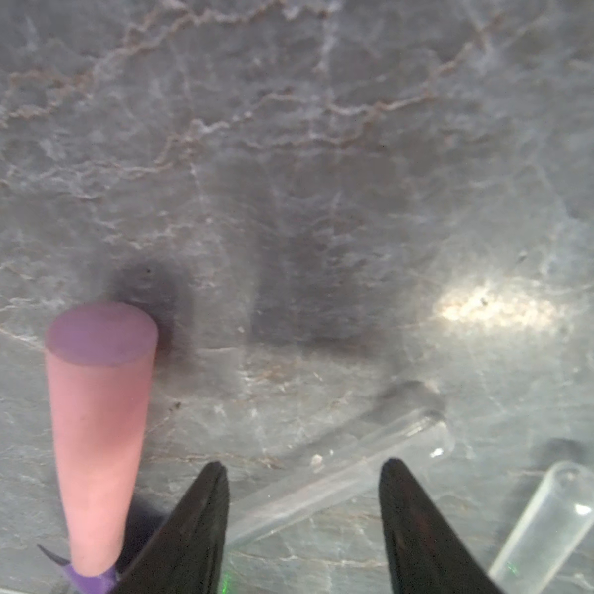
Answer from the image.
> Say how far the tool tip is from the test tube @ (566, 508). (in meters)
About 0.087 meters.
